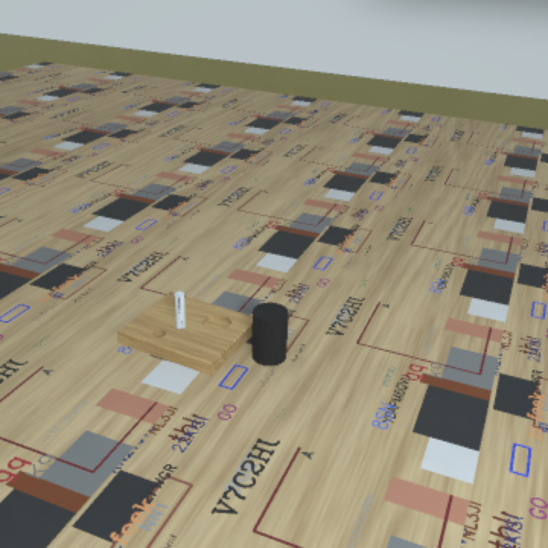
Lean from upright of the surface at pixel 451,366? 90 deg.
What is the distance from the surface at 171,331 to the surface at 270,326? 0.07 meters.
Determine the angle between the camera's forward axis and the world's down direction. 62 deg.
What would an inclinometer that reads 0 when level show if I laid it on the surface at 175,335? 1 deg.
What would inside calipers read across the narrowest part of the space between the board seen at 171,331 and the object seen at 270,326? 0.01 meters.
